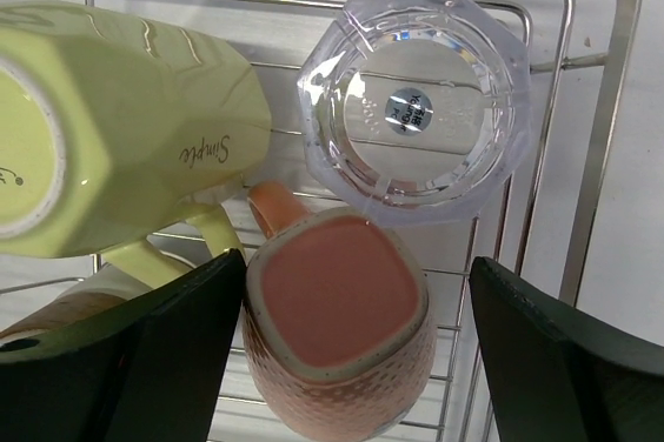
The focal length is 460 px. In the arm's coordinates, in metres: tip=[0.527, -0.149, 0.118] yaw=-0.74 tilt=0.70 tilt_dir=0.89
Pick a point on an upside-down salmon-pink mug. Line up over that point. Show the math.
Upside-down salmon-pink mug: pixel (336, 325)
Where the gripper would land: (356, 264)
Gap right in the picture: about -0.004 m
Gap up in the picture: about -0.012 m
Picture right, in the arm's axes = (cos(yaw), sin(yaw)) = (cos(-0.74), sin(-0.74)) = (0.738, -0.674)
Picture up, in the arm's axes = (-sin(yaw), cos(yaw)) = (0.674, 0.738)
Move = gap right * picture right + gap up * picture up = -0.004 * (0.738, -0.674) + (-0.012) * (0.674, 0.738) = (-0.011, -0.006) m
Goal = tip + move = (0.527, -0.149) + (-0.011, -0.006) = (0.516, -0.155) m
Distance to move = sqrt((-0.011)^2 + (-0.006)^2) = 0.013 m
Lined up to begin with (within 0.02 m)? 0.013 < 0.02, so yes
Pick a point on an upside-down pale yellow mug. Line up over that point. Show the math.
Upside-down pale yellow mug: pixel (117, 124)
Where the gripper would land: (356, 264)
Gap right in the picture: about -0.059 m
Gap up in the picture: about 0.044 m
Picture right, in the arm's axes = (cos(yaw), sin(yaw)) = (cos(-0.74), sin(-0.74)) = (0.738, -0.674)
Picture up, in the arm's axes = (-sin(yaw), cos(yaw)) = (0.674, 0.738)
Move = gap right * picture right + gap up * picture up = -0.059 * (0.738, -0.674) + 0.044 * (0.674, 0.738) = (-0.014, 0.072) m
Goal = tip + move = (0.527, -0.149) + (-0.014, 0.072) = (0.513, -0.077) m
Distance to move = sqrt((-0.014)^2 + 0.072^2) = 0.073 m
Lined up to begin with (within 0.02 m)? 0.073 >= 0.02, so no
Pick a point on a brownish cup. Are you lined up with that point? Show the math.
Brownish cup: pixel (54, 310)
Where the gripper would land: (356, 264)
Gap right in the picture: about -0.115 m
Gap up in the picture: about -0.025 m
Picture right, in the arm's axes = (cos(yaw), sin(yaw)) = (cos(-0.74), sin(-0.74)) = (0.738, -0.674)
Picture up, in the arm's axes = (-sin(yaw), cos(yaw)) = (0.674, 0.738)
Move = gap right * picture right + gap up * picture up = -0.115 * (0.738, -0.674) + (-0.025) * (0.674, 0.738) = (-0.102, 0.059) m
Goal = tip + move = (0.527, -0.149) + (-0.102, 0.059) = (0.425, -0.090) m
Distance to move = sqrt((-0.102)^2 + 0.059^2) = 0.118 m
Lined up (within 0.02 m)? 0.118 >= 0.02, so no
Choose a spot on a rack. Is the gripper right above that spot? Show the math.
Rack: pixel (606, 102)
Where the gripper would land: (356, 264)
Gap right in the picture: about 0.070 m
Gap up in the picture: about 0.052 m
Picture right, in the arm's axes = (cos(yaw), sin(yaw)) = (cos(-0.74), sin(-0.74)) = (0.738, -0.674)
Picture up, in the arm's axes = (-sin(yaw), cos(yaw)) = (0.674, 0.738)
Move = gap right * picture right + gap up * picture up = 0.070 * (0.738, -0.674) + 0.052 * (0.674, 0.738) = (0.087, -0.009) m
Goal = tip + move = (0.527, -0.149) + (0.087, -0.009) = (0.614, -0.158) m
Distance to move = sqrt(0.087^2 + (-0.009)^2) = 0.087 m
Lined up (within 0.02 m)? 0.087 >= 0.02, so no
